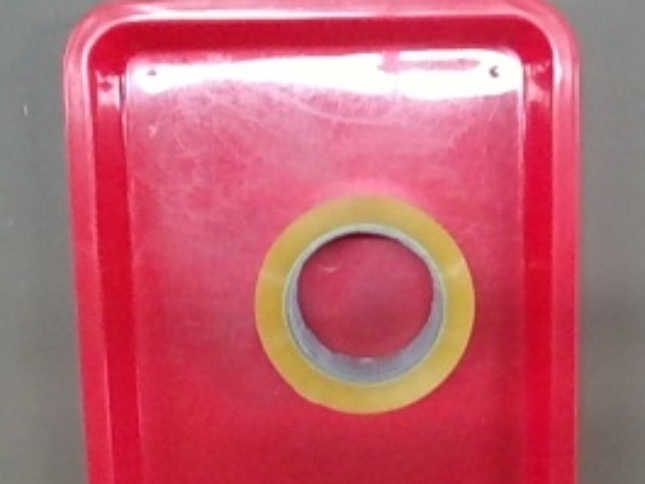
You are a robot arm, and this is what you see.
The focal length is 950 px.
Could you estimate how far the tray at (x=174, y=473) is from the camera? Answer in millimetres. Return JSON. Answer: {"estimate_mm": 540}
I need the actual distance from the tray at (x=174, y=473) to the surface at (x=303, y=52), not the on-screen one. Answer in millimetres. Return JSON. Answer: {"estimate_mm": 247}
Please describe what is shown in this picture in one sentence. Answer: A roll of yellowish transparent tape lies flat on a red tray, which rests on a grey surface.
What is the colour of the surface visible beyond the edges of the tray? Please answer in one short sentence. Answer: The surface is grey.
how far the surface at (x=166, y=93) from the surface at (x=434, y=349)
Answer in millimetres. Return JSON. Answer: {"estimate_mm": 200}
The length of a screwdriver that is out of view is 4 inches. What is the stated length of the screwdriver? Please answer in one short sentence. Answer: The stated length of the screwdriver is 4 inches.
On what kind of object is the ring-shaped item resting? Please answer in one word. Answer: Tray
